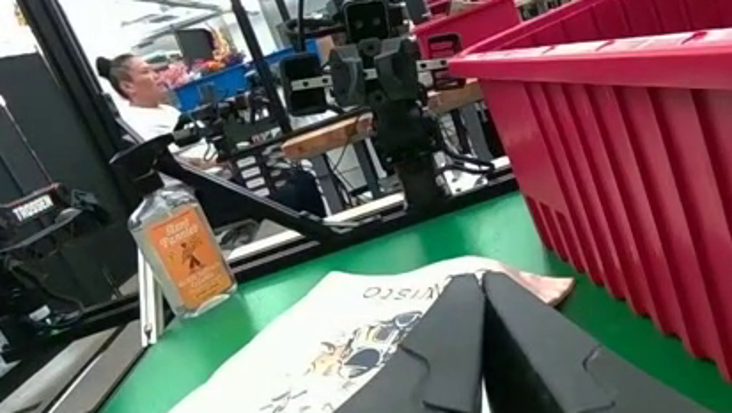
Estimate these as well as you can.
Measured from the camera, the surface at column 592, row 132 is 337 mm away.
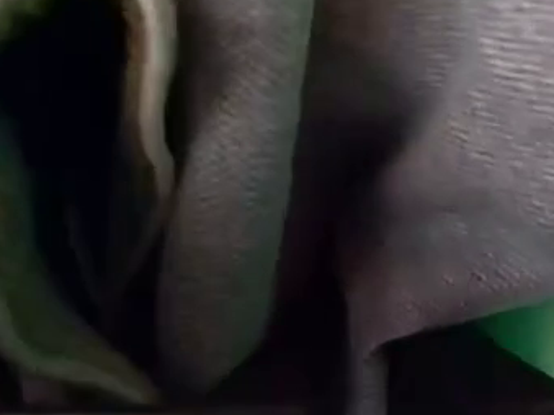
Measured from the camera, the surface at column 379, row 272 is 86 mm away.
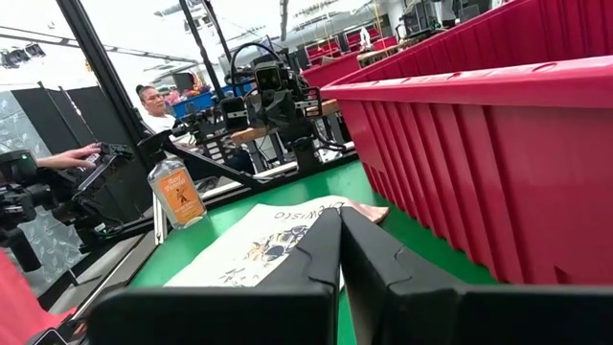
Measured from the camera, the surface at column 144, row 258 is 716 mm away.
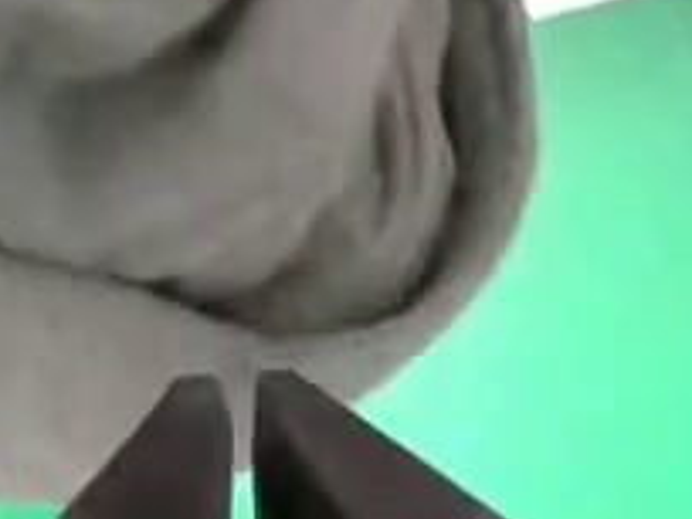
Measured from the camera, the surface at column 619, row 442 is 323 mm away.
